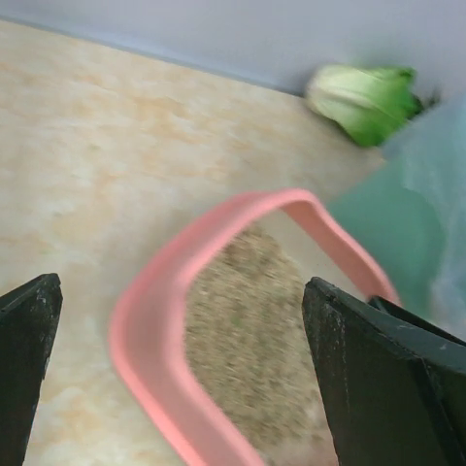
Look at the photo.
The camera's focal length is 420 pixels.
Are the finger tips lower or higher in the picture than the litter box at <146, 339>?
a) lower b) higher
b) higher
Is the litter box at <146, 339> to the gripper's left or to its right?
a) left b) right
a) left
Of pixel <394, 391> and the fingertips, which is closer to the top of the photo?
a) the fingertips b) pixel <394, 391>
a) the fingertips
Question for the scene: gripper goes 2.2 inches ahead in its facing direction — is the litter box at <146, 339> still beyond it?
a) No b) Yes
b) Yes
